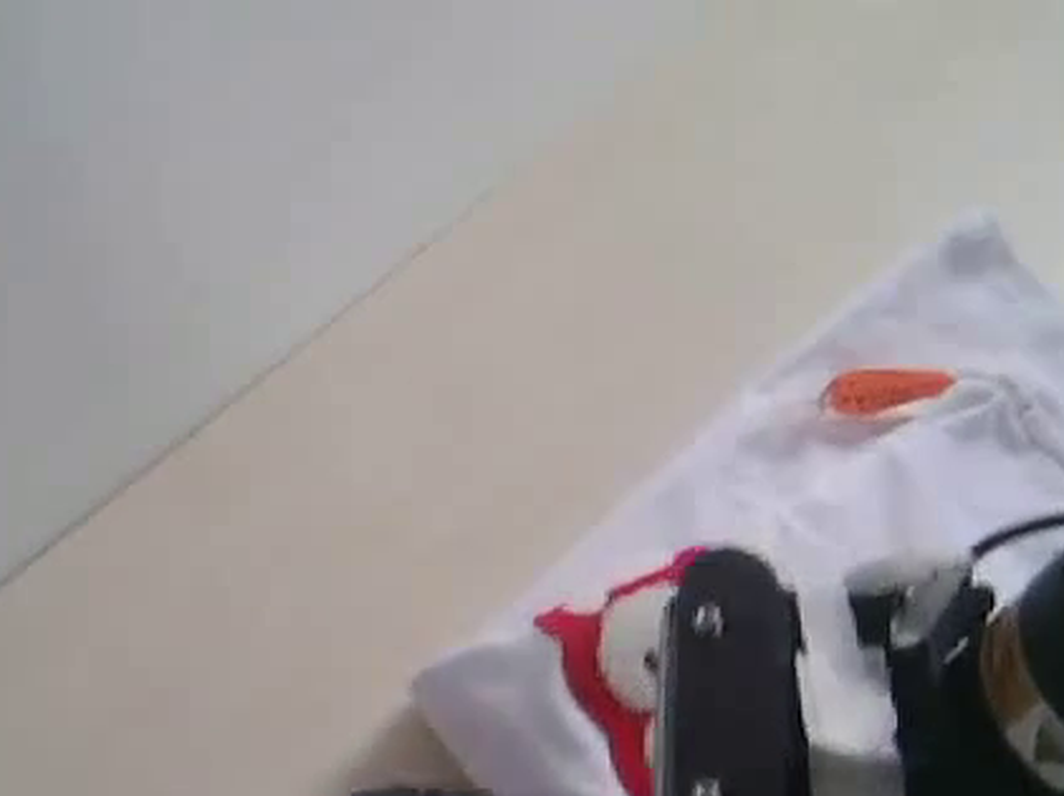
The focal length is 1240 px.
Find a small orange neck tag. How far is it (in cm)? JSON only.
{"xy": [888, 392], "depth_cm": 52.5}
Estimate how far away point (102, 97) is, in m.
0.427
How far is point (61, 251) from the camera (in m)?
0.450
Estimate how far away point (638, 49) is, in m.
0.660
